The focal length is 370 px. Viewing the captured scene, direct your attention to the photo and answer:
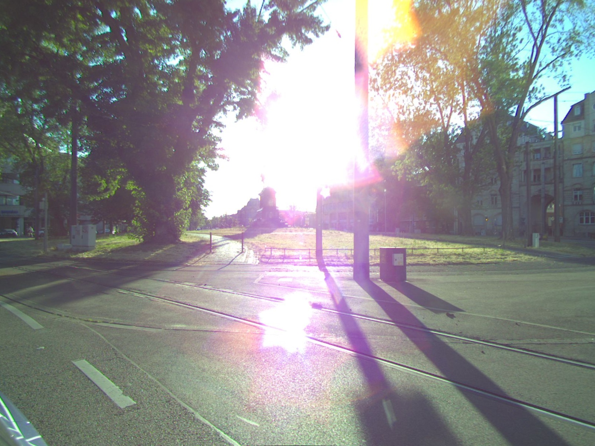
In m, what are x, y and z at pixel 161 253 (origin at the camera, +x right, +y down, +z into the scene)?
(-6.32, 1.37, 17.28)

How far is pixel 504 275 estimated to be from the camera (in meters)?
11.7

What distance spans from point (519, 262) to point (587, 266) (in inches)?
93.4

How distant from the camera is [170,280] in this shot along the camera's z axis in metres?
10.4

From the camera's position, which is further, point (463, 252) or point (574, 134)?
point (574, 134)

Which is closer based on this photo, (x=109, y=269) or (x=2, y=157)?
(x=109, y=269)

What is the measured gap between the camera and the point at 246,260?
16203 millimetres

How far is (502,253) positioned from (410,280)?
11.9 m

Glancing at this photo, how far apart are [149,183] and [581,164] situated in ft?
241

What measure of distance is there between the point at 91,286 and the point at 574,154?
79.3 metres

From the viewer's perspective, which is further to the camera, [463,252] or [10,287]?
[463,252]

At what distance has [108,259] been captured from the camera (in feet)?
53.7

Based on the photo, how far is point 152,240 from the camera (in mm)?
20173

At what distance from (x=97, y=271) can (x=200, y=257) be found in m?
4.67

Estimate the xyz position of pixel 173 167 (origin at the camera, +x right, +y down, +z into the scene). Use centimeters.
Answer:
(-630, -276, 1877)

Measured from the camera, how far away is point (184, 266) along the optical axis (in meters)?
14.9

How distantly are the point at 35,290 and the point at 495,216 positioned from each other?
82035 millimetres

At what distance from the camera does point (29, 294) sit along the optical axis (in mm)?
8379

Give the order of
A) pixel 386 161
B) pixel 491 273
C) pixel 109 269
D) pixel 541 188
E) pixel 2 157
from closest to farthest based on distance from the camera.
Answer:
pixel 491 273, pixel 109 269, pixel 2 157, pixel 386 161, pixel 541 188

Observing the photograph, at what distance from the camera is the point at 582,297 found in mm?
7321

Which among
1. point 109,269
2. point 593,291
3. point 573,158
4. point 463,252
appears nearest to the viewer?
point 593,291

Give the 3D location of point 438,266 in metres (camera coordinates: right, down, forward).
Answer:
(5.70, 1.70, 14.94)

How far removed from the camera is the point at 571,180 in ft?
216
